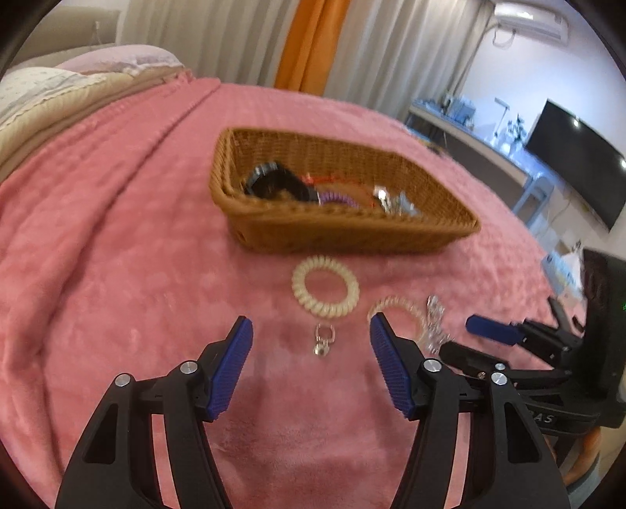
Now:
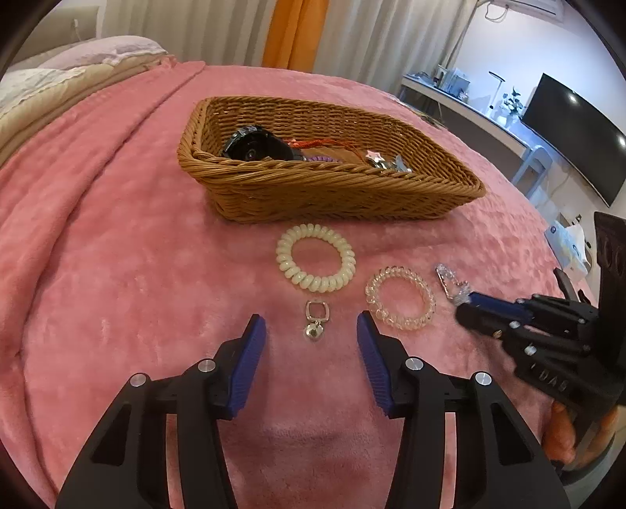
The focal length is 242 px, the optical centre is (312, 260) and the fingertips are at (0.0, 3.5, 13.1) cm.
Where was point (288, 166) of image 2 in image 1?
[306, 209]
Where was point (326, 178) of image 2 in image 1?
[338, 220]
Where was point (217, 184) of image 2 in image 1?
[244, 221]
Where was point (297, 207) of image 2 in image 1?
[310, 241]
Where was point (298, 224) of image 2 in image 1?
[311, 256]
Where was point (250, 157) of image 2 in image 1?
[270, 192]
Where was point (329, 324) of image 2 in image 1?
[335, 344]
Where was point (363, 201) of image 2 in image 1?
[369, 237]
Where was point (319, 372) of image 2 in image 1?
[325, 384]
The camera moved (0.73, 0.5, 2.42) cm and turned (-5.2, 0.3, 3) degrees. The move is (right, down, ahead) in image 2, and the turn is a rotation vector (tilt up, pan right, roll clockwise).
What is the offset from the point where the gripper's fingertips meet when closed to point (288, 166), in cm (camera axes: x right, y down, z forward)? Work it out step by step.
Match in image 1: (306, 209)
Lens distortion: too large to triangulate
Depth ≈ 12.4 cm
Right of the camera ≈ -1.3 cm
Down from the camera ≈ -5.1 cm
Offset = (right, down, depth) − fingertips = (-1.3, -5.1, 12.4) − (0.0, 3.5, 13.1) = (-1.3, -8.6, -0.7) cm
Would the fingertips close on that exact spot? no
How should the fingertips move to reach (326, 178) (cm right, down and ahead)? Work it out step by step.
Match in image 1: (338, 220)
Lens distortion: too large to triangulate
Depth ≈ 12.8 cm
Right of the camera ≈ 0.8 cm
Down from the camera ≈ -4.5 cm
Offset = (right, down, depth) − fingertips = (0.8, -4.5, 12.8) − (0.0, 3.5, 13.1) = (0.8, -8.0, -0.3) cm
Would the fingertips close on that exact spot? no
